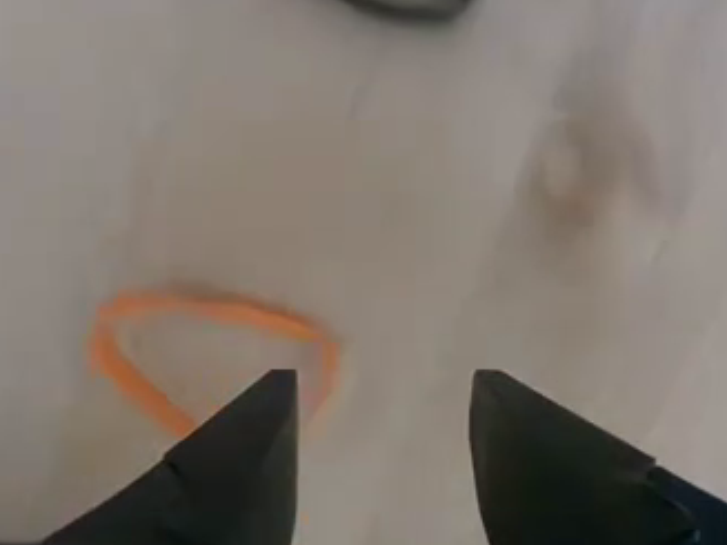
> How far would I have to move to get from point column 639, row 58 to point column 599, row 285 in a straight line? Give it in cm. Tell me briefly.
6 centimetres
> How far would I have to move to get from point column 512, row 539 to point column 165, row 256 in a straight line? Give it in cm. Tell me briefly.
13 centimetres
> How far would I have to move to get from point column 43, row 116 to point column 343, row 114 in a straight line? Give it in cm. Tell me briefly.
8 centimetres
